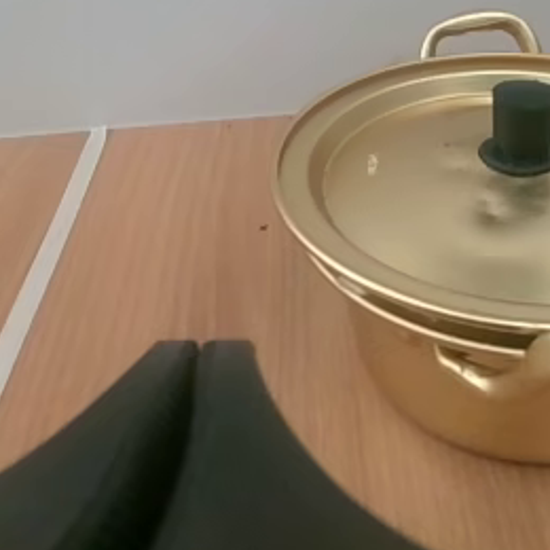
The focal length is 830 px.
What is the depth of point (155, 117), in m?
0.505
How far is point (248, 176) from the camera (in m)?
0.443
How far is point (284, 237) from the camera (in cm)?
39.2
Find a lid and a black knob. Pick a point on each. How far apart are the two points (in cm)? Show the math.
Lid: at (529, 189), depth ≈ 26.3 cm
Black knob: at (525, 104), depth ≈ 26.4 cm
Gap across the image ≈ 2.7 cm
Depth gap = 26.4 - 26.3 = 0.1 cm
Straight-line distance = sqrt(gap across the image^2 + depth gap^2) = sqrt(2.7^2 + 0.1^2) = 2.7 cm
